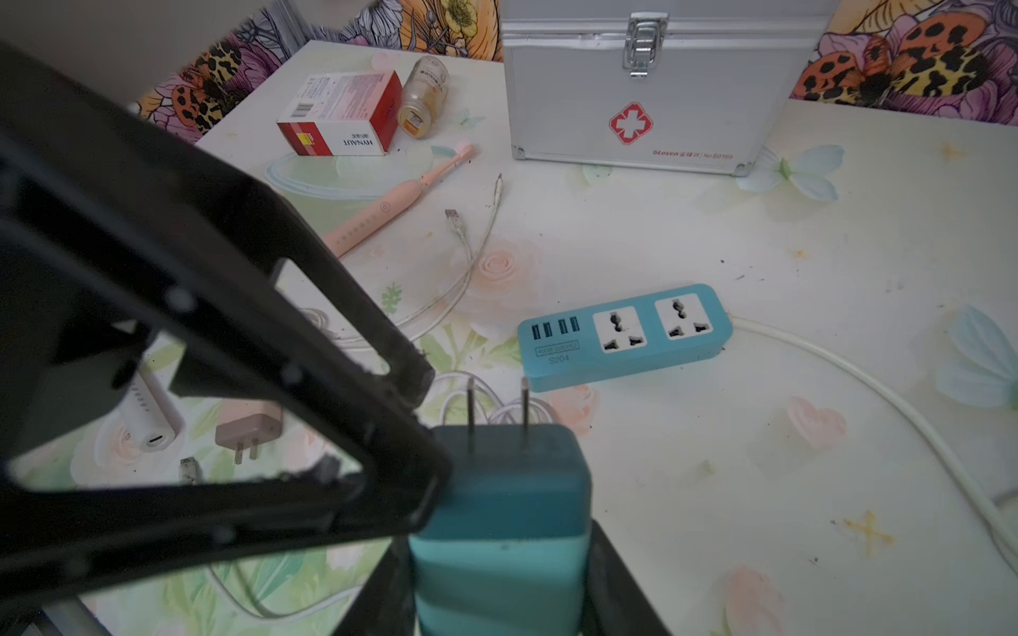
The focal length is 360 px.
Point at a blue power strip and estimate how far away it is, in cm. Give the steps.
Location: (663, 329)
Opposite edges: (522, 358), (727, 316)
Apparent size = sqrt((727 - 522)^2 + (358 - 316)^2) = 209 px
Actual size ≈ 15.6 cm
Depth = focal length * actual size / apparent size = 360 * 15.6 / 209 = 26.9 cm
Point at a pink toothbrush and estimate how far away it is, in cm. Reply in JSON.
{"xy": [397, 200], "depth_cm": 39.5}
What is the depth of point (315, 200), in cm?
43.0
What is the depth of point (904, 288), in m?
0.29
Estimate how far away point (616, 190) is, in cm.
37.2
